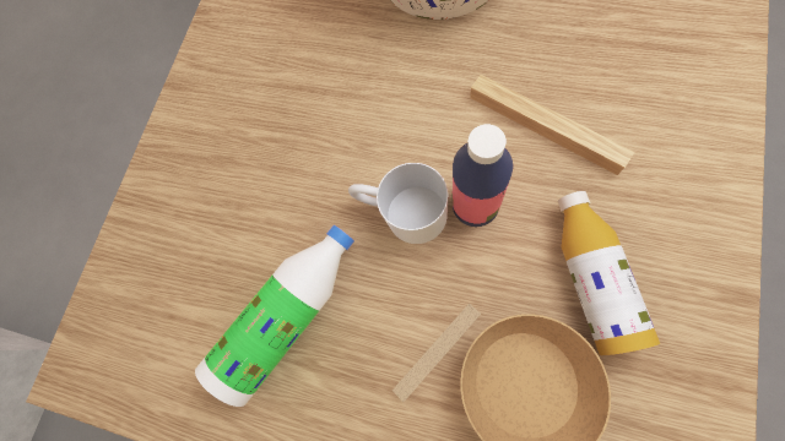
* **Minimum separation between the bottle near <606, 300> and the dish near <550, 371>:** 10 mm
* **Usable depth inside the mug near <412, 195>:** 66 mm
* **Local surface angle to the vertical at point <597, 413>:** 17°
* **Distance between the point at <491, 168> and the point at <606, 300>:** 175 mm
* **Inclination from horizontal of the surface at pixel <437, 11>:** 68°
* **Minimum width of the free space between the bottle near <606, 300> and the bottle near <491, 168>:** 59 mm
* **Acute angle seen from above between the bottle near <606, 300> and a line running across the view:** 78°
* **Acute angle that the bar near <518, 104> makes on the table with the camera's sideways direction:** 36°
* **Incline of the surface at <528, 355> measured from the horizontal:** 0°
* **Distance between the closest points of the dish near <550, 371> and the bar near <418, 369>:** 23 mm
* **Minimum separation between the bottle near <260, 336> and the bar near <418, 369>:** 113 mm
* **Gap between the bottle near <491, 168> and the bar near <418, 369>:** 88 mm
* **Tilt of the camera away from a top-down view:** 18°
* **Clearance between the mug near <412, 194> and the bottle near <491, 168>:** 6 mm
